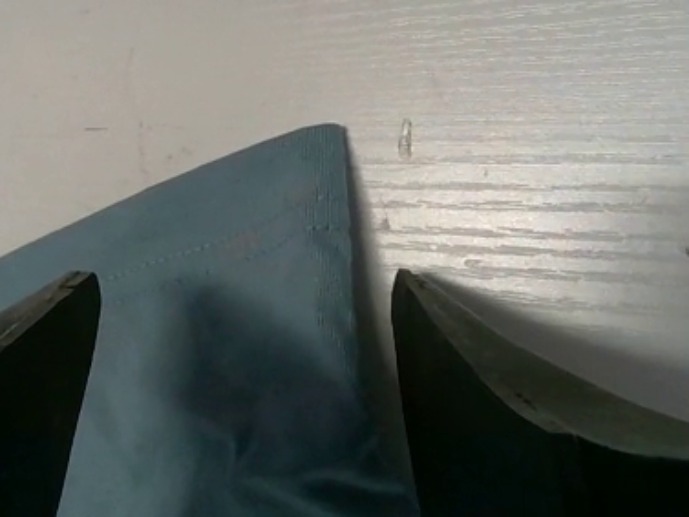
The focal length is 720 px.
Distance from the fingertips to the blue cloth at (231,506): 5.2 cm.
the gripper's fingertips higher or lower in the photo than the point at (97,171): Lower.
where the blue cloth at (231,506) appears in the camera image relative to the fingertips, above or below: Below.
